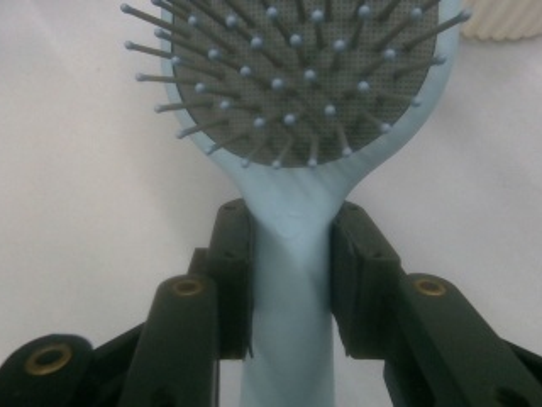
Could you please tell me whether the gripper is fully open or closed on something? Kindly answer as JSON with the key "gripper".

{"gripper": "closed on something"}

The surface at x=292, y=99 from the brush at x=295, y=246, distance?

34 millimeters

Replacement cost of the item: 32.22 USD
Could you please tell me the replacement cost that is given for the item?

32.22 USD

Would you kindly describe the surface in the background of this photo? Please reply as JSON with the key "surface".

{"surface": "plain, pale whitish surface"}

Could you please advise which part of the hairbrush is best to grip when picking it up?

Its smooth handle, avoiding the bristles.

